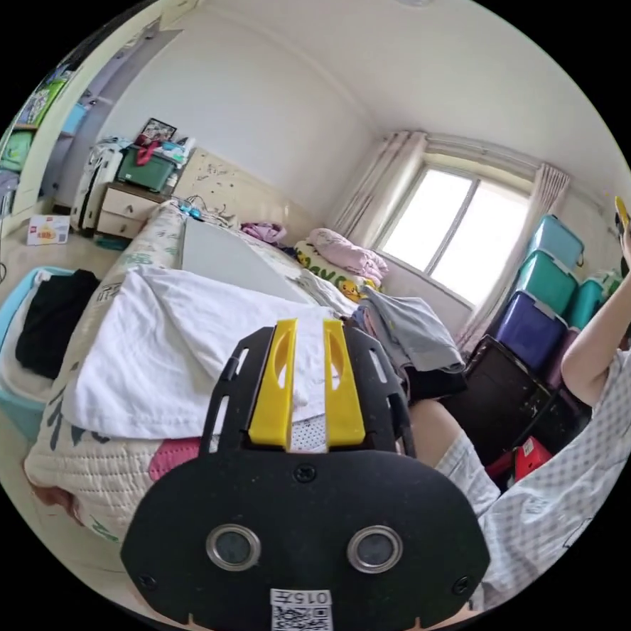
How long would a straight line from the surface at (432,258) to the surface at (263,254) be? 164cm.
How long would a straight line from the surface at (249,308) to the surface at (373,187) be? 238cm.
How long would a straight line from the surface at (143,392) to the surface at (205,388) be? 6cm.
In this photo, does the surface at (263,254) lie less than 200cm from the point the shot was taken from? Yes.
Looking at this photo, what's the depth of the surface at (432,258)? 178cm.
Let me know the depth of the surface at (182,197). 140cm.
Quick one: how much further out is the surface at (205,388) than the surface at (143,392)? 5cm.
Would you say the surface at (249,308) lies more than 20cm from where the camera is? Yes.
